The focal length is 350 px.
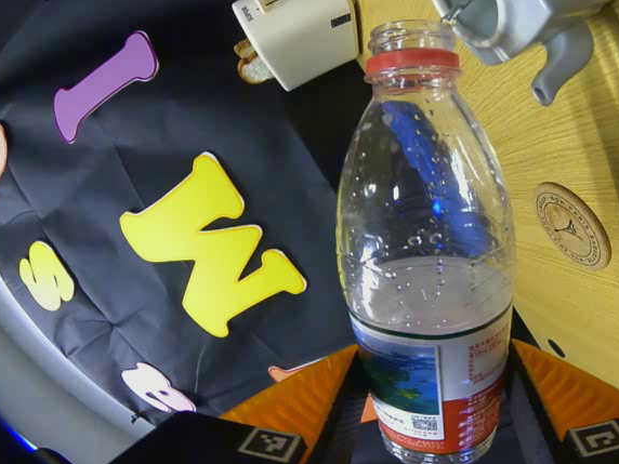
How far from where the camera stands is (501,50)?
0.310ft

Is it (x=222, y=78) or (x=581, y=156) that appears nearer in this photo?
(x=581, y=156)

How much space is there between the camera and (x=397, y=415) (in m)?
0.109

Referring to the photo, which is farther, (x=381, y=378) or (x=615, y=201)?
(x=615, y=201)

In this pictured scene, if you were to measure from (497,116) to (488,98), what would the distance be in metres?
0.019

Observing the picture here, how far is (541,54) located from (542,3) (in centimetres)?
11.7

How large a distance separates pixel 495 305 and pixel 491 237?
0.95 inches

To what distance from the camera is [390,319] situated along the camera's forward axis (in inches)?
3.74

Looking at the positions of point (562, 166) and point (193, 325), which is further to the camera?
point (193, 325)

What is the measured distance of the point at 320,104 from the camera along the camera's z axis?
1.790 ft

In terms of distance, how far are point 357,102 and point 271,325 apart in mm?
501

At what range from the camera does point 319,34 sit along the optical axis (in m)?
0.373

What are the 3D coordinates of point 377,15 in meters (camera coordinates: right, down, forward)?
(0.056, -0.288, 0.331)

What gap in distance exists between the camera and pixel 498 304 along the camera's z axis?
0.090 meters

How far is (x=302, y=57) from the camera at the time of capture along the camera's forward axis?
420 mm

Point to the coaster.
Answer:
[573, 225]

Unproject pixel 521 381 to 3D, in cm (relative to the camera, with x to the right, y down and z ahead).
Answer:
(6.5, 6.1, 9.1)

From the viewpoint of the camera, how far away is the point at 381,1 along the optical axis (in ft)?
0.960
